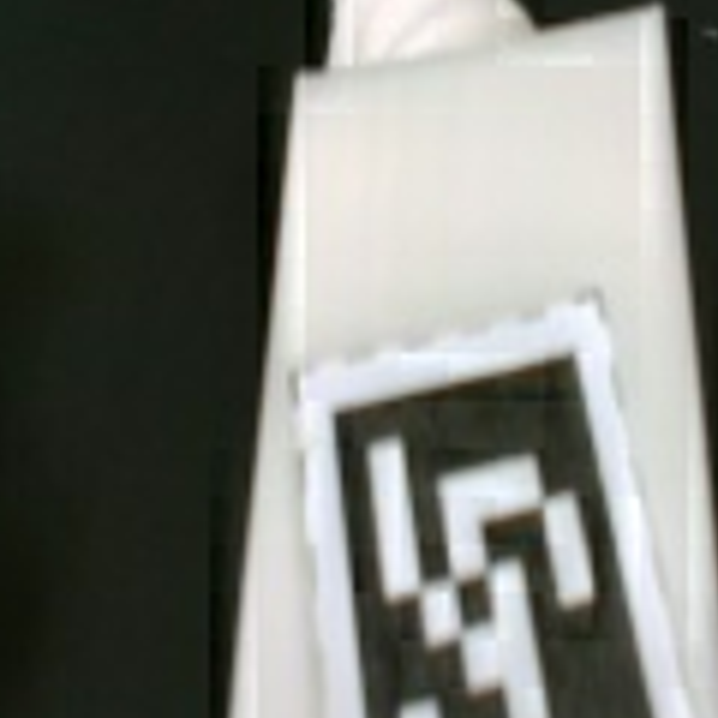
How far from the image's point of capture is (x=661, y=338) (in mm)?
75

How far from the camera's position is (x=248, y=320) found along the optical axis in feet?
0.398

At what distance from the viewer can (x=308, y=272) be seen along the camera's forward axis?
3.10 inches

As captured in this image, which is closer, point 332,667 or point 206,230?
point 332,667

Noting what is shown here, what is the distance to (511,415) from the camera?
0.239ft

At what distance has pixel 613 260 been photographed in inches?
3.07

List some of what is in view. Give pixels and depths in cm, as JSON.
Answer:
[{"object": "small white blocky plastic leg", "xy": [487, 451], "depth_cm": 7.2}]

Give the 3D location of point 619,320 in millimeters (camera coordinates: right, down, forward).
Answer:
(21, -2, 76)

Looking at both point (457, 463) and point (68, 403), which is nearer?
point (457, 463)

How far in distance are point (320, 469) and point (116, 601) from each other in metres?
0.043

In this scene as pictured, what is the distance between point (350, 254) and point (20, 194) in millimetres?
65

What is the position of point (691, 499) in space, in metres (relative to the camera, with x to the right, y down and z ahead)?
(0.025, 0.006, 0.070)

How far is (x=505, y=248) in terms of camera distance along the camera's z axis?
79mm

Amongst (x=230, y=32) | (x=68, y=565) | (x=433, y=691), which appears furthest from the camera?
(x=230, y=32)

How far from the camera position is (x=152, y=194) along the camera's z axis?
0.422ft

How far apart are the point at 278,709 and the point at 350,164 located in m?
0.029

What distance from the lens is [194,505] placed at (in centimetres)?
11.1

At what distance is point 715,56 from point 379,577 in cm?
9.5
